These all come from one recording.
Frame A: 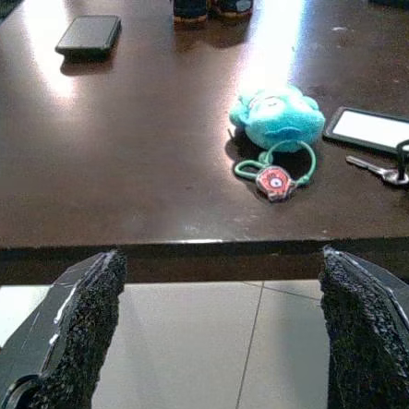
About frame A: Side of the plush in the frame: right.
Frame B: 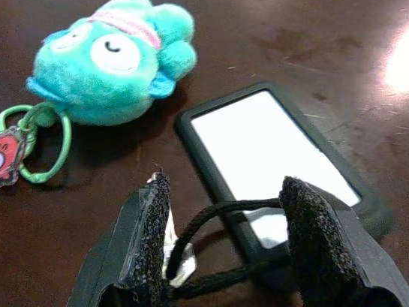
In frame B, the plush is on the left.
